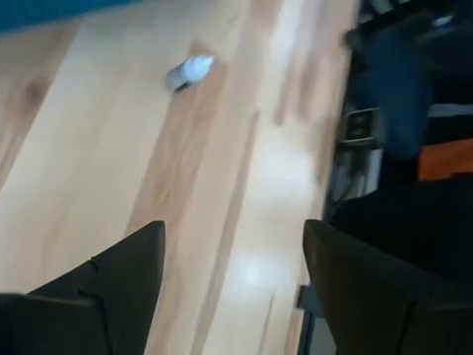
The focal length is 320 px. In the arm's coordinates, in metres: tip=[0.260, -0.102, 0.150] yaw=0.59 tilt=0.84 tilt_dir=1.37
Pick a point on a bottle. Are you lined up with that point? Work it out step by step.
Bottle: pixel (187, 74)
Spot straight below the gripper: (88, 241)
Error right in the picture ≈ 0.057 m
Error up in the picture ≈ 0.133 m
Picture right, in the arm's axes = (cos(yaw), sin(yaw)) = (cos(0.59), sin(0.59)) = (0.831, 0.556)
Picture up, in the arm's axes = (-sin(yaw), cos(yaw)) = (-0.556, 0.831)
Move = error right × picture right + error up × picture up = 0.057 × (0.831, 0.556) + 0.133 × (-0.556, 0.831) = (-0.027, 0.142) m
Target = tip + move = (0.260, -0.102) + (-0.027, 0.142) = (0.233, 0.040) m
Distance to move = √((-0.027)² + 0.142²) = 0.145 m
Lined up (within 0.02 m)? 0.145 ≥ 0.02, so no
